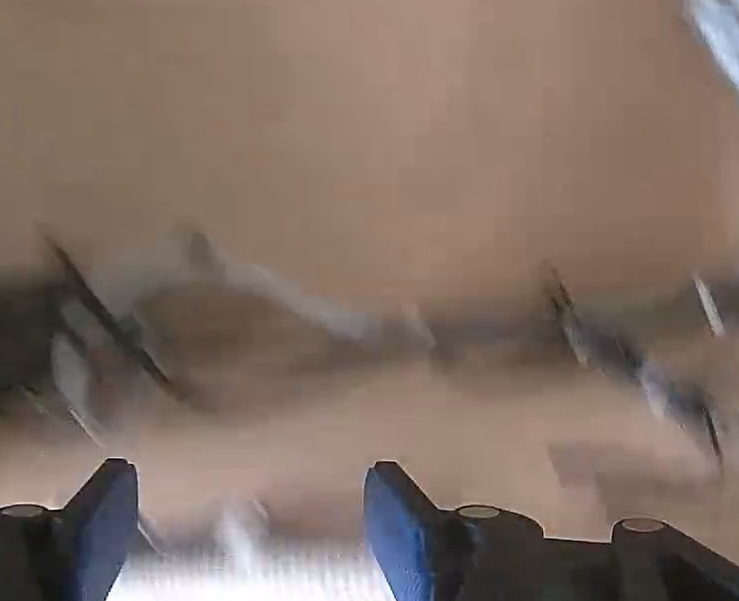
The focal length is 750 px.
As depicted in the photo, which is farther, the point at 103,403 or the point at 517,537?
the point at 103,403

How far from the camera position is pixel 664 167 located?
1.114ft

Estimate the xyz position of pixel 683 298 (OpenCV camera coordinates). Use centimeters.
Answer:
(16.3, -0.1, 36.6)

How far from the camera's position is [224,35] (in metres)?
0.316

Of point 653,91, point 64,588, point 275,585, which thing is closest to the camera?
point 64,588

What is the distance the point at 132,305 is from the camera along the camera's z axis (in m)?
0.356

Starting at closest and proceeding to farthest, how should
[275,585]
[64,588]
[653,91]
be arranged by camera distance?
[64,588] → [275,585] → [653,91]

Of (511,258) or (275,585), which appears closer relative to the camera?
(275,585)

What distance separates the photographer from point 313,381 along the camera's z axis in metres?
0.381

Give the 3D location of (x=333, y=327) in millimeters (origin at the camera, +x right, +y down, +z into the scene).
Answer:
(-18, 13, 379)

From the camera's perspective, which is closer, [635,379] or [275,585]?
[275,585]

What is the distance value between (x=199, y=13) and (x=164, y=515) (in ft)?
0.742

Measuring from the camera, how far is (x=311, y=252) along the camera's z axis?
1.225 feet

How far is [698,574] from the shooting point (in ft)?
0.259

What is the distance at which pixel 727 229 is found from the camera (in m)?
0.353

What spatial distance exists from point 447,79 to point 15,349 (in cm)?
25.9

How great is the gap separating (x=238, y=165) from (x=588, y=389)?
0.202 meters

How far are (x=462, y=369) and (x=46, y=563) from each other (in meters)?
0.306

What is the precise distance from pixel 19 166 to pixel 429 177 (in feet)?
0.687

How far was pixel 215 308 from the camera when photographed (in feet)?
1.234

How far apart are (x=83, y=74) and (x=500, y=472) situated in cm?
26.8

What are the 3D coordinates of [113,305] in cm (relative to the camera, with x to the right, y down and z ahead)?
(-12.5, 0.2, 35.3)

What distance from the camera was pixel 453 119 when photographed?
334 millimetres
